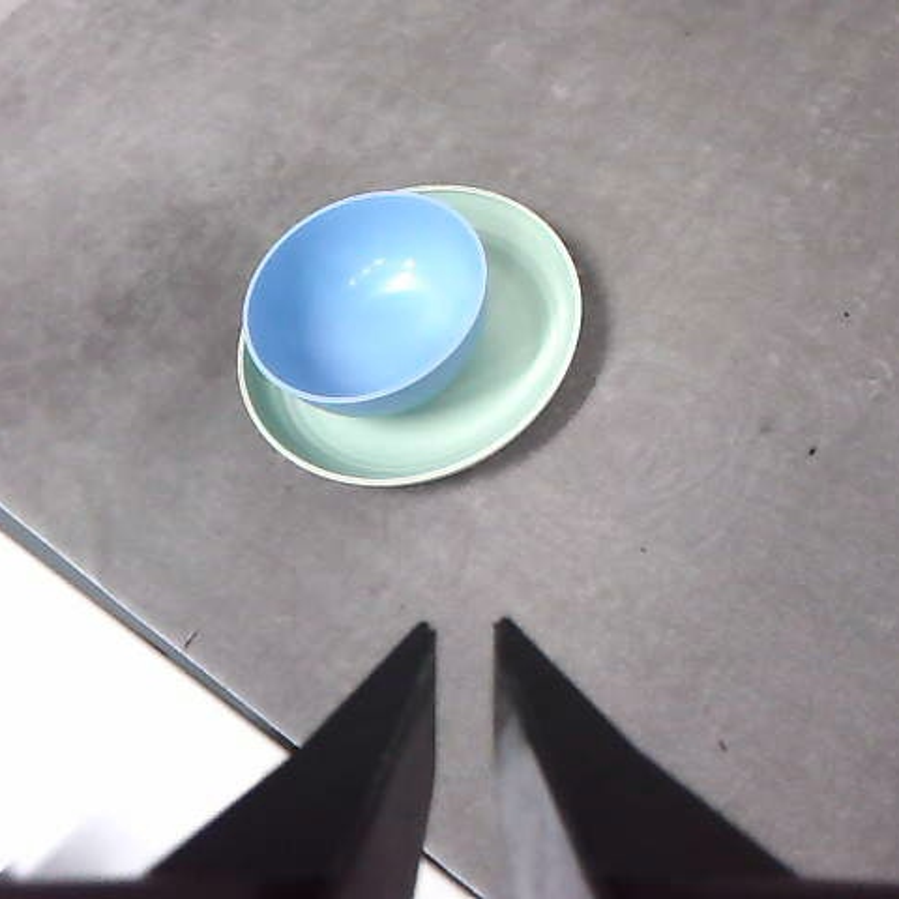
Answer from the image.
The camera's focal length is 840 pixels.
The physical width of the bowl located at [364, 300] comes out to 13 cm.
